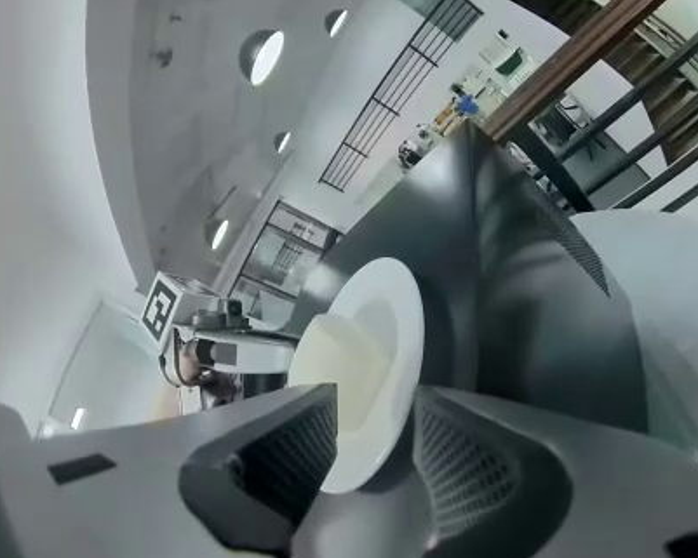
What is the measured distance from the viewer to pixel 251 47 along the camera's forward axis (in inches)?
61.35

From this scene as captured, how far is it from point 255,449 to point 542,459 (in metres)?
0.075

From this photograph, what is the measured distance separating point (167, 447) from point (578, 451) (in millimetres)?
103

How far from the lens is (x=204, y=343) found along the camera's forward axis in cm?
24.6

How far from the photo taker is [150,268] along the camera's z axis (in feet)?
5.640

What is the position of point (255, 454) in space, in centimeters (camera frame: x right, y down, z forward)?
(-2.6, 4.9, 6.5)

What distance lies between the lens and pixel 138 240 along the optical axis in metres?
1.384

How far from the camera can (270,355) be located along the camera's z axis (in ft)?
0.749

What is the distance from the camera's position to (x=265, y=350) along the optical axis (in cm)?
22.9

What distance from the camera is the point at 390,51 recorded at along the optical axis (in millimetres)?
3934

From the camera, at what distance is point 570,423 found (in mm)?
58

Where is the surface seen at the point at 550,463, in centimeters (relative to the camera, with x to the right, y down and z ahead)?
(4.8, 4.6, 4.7)

